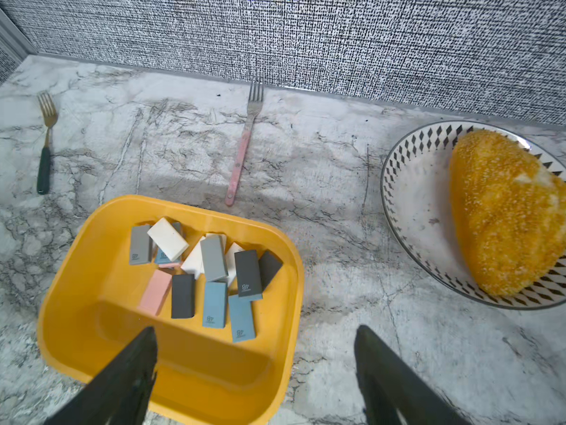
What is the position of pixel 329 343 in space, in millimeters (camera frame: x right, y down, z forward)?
(47, 130, 264)

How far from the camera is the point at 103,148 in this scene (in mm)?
367

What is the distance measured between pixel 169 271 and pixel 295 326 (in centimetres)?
17.4

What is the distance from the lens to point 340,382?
25.1 centimetres

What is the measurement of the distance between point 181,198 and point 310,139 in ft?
0.692

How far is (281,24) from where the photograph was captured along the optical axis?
32.7 centimetres

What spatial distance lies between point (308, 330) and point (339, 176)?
19.1cm

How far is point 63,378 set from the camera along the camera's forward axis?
24.5 centimetres

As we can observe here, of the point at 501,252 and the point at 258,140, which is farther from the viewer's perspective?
the point at 258,140

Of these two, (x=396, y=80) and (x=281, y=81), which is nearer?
(x=396, y=80)

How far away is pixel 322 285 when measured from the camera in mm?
288

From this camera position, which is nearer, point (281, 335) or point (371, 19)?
point (281, 335)

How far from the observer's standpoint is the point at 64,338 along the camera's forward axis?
0.715 ft

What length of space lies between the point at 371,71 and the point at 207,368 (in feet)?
1.341

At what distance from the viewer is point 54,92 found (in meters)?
0.421

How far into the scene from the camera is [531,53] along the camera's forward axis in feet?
0.963

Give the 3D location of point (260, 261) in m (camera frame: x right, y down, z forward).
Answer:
(-0.029, 0.053, 0.281)

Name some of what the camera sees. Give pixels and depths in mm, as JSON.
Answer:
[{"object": "patterned bowl", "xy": [414, 205], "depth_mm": 319}, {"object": "green-handled fork", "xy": [43, 169], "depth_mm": 338}, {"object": "pink-handled fork", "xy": [241, 158], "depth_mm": 348}, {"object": "dark eraser", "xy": [247, 274], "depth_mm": 258}, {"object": "crusty bun", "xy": [509, 214], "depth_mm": 243}]
